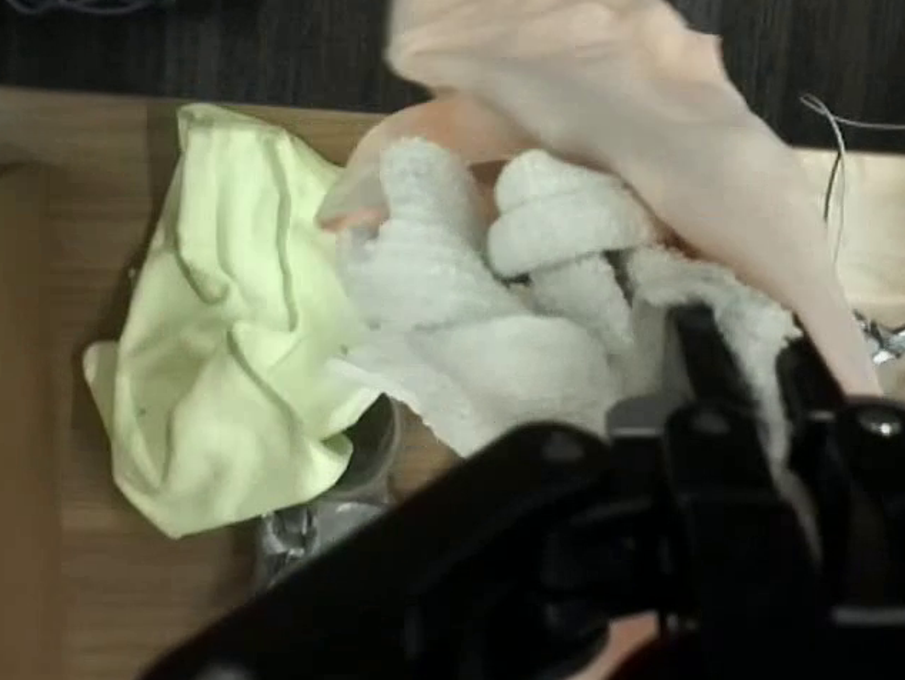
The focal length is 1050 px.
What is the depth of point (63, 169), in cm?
66.2
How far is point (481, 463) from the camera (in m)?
0.119
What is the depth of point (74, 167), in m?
0.664
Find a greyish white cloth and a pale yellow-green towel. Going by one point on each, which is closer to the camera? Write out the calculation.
Greyish white cloth: pixel (550, 362), depth ≈ 17.2 cm
Pale yellow-green towel: pixel (227, 412), depth ≈ 63.1 cm
Compare the depths: 17.2 < 63.1
Answer: greyish white cloth
